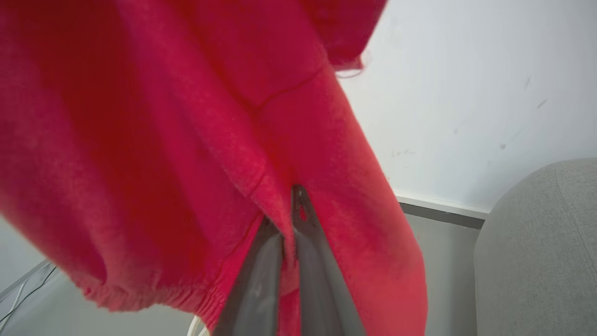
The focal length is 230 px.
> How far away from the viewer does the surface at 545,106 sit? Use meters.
Looks like 0.362 meters.
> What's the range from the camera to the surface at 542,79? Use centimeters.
Maybe 34.4 centimeters.
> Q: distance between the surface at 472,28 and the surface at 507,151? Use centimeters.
Just about 24.1 centimeters.
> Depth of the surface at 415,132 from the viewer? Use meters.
Looks like 0.505 meters.
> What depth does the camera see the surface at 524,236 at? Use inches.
Approximately 11.0 inches.
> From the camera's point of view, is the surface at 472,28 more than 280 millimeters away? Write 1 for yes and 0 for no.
1
